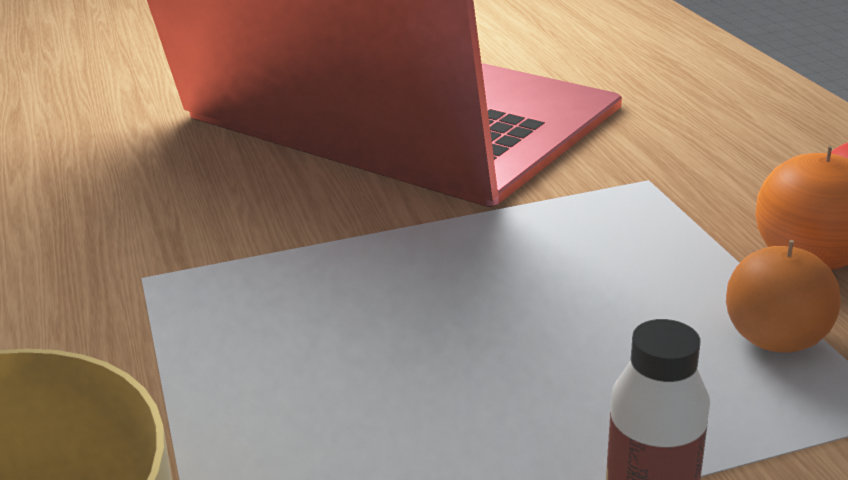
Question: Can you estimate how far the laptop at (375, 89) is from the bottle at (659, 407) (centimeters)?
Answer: roughly 39.9 cm

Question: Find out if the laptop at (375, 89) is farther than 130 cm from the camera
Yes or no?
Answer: no

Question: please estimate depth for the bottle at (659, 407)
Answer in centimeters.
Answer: roughly 48.6 cm

